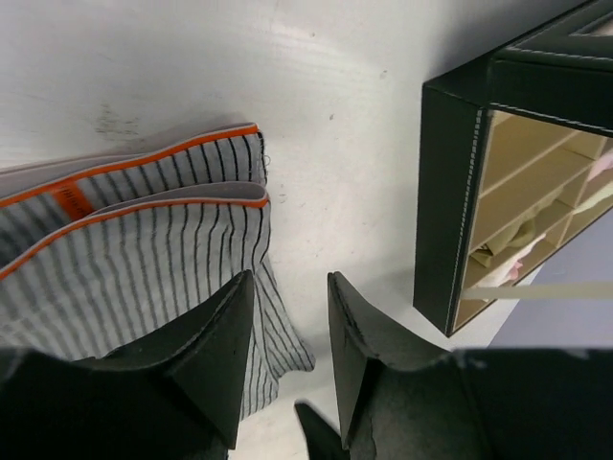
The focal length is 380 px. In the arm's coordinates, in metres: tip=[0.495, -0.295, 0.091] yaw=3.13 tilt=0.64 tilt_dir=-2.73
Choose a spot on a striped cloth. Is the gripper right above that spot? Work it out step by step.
Striped cloth: at (97, 282)
Going straight down, the gripper lands at: (233, 214)
Error right in the image ≈ -0.068 m
Error up in the image ≈ -0.017 m
Image right, in the arm's axes = (cos(yaw), sin(yaw)) = (cos(3.13), sin(3.13)) = (-1.000, 0.012)
Image up, in the arm's axes = (-sin(yaw), cos(yaw)) = (-0.012, -1.000)
Move = error right × image right + error up × image up = -0.068 × (-1.000, 0.012) + (-0.017) × (-0.012, -1.000) = (0.068, 0.016) m
Goal = tip + move = (0.495, -0.295) + (0.068, 0.016) = (0.563, -0.279) m
Distance to move = √(0.068² + 0.016²) = 0.070 m
Lined up (within 0.02 m)? 0.070 ≥ 0.02, so no
